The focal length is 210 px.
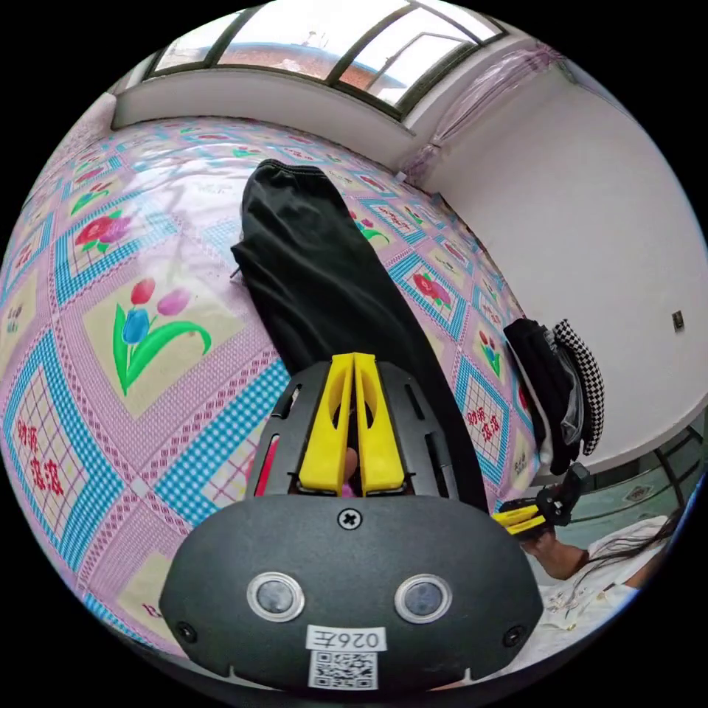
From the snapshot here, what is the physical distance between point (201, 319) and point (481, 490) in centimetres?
50.7

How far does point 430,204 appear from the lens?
1.12 m

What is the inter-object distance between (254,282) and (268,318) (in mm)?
53

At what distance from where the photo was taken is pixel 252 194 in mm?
290

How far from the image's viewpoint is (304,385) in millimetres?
99

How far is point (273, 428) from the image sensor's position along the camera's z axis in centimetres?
7.9

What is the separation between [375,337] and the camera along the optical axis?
0.981ft

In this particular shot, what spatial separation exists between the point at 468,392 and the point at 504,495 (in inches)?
10.96

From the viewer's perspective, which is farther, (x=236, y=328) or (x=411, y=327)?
(x=411, y=327)

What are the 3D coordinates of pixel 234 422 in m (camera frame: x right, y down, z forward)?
(-0.121, 0.060, 0.180)

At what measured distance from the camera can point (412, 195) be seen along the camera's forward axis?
3.375 feet

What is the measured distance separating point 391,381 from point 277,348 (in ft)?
0.57

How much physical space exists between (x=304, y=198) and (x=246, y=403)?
17.37 inches

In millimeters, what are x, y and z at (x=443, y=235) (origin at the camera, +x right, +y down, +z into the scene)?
(431, -621, 859)

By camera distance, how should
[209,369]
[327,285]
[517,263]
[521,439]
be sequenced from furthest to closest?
[517,263] > [521,439] > [327,285] > [209,369]

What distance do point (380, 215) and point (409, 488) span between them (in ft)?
2.40

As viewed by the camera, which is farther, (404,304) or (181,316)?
(404,304)

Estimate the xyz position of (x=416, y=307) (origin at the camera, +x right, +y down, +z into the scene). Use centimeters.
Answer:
(13.0, -11.7, 43.0)

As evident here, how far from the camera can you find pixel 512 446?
1.402 ft

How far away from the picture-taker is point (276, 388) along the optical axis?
216 mm

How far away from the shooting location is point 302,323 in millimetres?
247

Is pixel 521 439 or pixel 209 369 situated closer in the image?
pixel 209 369

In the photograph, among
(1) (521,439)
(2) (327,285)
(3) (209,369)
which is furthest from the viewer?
(1) (521,439)
